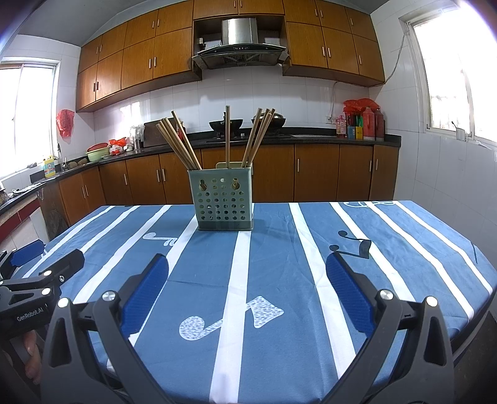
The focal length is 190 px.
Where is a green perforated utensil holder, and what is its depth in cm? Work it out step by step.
Location: (221, 192)
Opposite edges: (192, 198), (251, 195)
Apparent span = sqrt((251 - 192)**2 + (198 - 195)**2) = 59 px
True span ~ 12.7 cm
Depth = focal length * true span / apparent span = 190 * 12.7 / 59 = 40.9 cm
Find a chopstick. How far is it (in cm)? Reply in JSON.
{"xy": [251, 140], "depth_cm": 33.2}
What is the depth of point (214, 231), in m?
0.428
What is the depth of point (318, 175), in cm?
154.8
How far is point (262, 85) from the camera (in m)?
1.765
